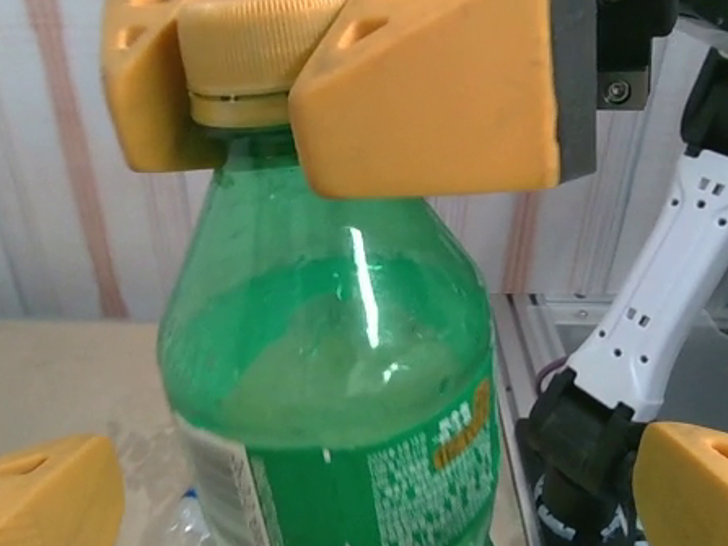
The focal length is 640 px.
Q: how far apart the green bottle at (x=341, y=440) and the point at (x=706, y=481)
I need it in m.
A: 0.050
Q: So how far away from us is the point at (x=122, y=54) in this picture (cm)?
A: 9.3
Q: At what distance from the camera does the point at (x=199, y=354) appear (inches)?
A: 4.2
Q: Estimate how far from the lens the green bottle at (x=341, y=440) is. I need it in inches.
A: 4.0
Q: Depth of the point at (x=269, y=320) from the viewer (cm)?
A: 10.2
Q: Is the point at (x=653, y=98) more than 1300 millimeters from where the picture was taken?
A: no
